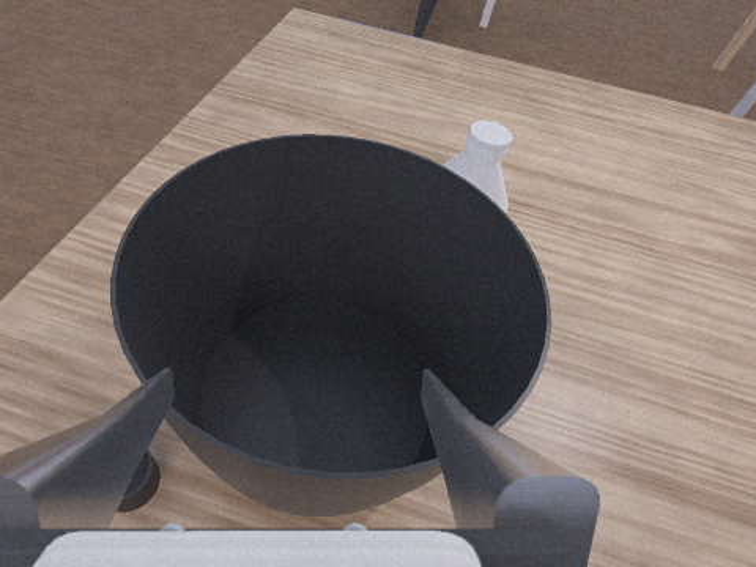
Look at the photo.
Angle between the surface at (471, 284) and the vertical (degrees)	6
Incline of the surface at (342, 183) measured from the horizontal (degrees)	86
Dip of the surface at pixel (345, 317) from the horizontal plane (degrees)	0
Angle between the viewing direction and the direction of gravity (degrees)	41
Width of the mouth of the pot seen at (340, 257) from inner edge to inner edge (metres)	0.229
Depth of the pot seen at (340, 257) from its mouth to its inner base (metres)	0.164
